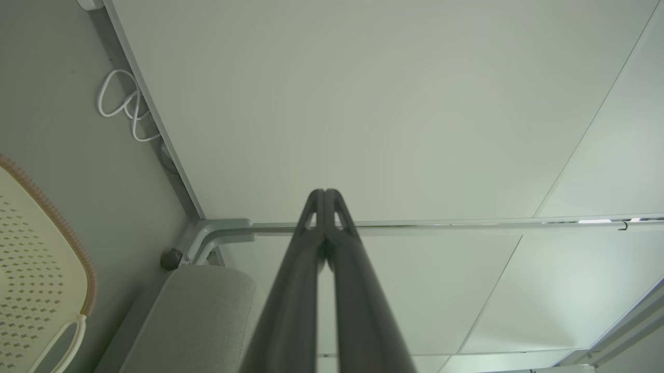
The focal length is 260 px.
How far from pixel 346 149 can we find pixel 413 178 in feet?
0.769

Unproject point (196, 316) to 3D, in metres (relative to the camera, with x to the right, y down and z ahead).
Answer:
(-0.311, 0.314, 0.564)

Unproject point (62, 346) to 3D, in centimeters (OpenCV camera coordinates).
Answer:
(-49.6, 30.9, 42.3)

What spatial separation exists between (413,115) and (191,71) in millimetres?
561

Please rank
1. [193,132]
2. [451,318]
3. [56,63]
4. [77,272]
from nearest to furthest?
1. [77,272]
2. [56,63]
3. [193,132]
4. [451,318]

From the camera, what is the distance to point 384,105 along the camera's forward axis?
65.5 centimetres

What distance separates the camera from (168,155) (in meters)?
0.802

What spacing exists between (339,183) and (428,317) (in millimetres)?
936

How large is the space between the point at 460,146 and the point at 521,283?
31.41 inches

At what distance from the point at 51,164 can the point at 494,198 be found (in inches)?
45.18

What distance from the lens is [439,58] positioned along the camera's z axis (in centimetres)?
59.0

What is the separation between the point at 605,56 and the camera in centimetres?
58.3

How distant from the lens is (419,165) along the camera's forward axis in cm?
76.3

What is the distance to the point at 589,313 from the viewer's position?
1.243 metres

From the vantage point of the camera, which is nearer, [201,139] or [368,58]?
[368,58]

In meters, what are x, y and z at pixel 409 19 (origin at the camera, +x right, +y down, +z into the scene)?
(0.164, -0.344, 0.543)

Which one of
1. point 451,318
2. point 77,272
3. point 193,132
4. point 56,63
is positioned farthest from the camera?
point 451,318

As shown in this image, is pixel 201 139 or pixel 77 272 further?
pixel 201 139

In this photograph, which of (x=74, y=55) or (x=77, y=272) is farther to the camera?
(x=74, y=55)

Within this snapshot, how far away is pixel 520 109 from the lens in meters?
0.663

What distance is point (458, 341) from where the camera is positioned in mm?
1404

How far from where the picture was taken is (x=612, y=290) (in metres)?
1.131

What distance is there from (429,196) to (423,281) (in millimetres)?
461
